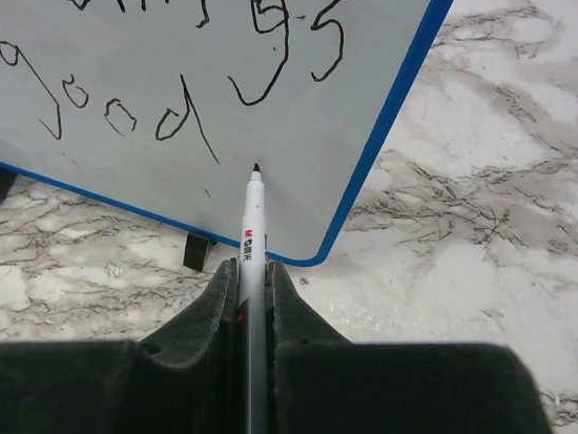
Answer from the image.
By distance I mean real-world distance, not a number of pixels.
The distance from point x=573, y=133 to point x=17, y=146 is 15 inches.
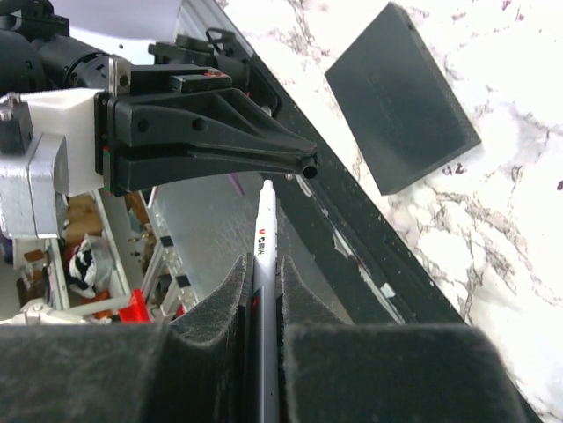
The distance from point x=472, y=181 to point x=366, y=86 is 6 inches.
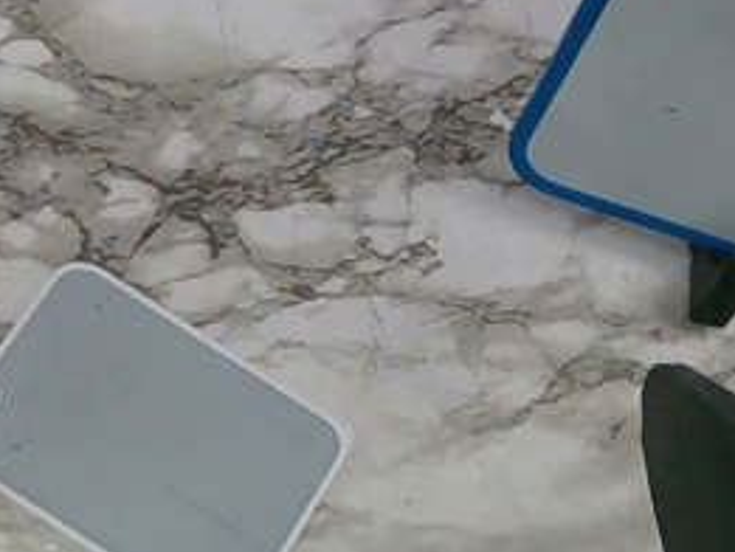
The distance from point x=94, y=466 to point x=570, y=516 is 6 inches.
